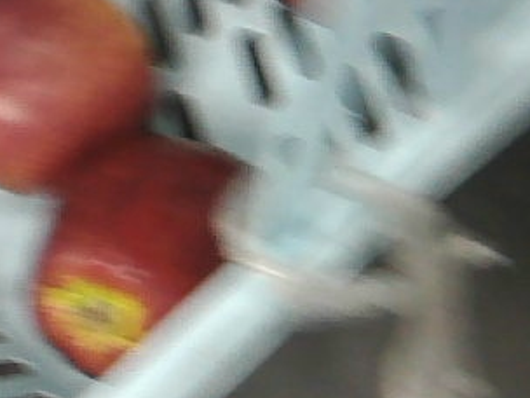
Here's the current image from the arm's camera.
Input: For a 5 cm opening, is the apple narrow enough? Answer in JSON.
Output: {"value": false}
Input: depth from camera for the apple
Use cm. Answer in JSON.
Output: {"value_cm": 25.8}
